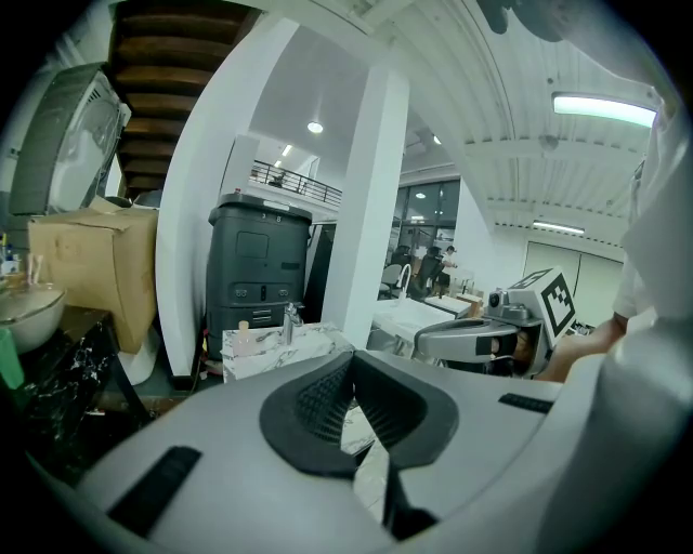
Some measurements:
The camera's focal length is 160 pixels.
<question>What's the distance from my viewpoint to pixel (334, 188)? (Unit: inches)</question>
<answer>244.1 inches</answer>
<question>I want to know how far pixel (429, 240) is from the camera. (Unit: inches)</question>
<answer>231.2 inches</answer>
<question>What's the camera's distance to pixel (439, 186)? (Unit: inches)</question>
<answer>213.2 inches</answer>
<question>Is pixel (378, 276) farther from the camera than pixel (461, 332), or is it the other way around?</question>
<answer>Pixel (378, 276)</answer>
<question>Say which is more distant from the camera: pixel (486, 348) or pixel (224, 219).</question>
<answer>Pixel (224, 219)</answer>
